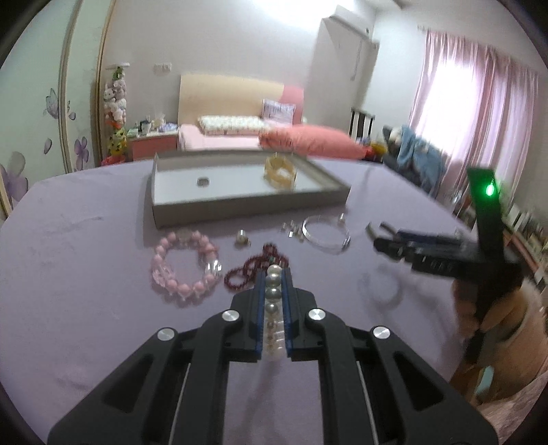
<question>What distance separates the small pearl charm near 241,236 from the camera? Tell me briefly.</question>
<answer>0.8 ft from the camera.</answer>
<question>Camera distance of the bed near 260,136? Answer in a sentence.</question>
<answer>It's about 5.4 ft away.</answer>
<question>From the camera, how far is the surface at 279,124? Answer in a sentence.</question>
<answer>The camera is 6.8 ft from the surface at 279,124.</answer>
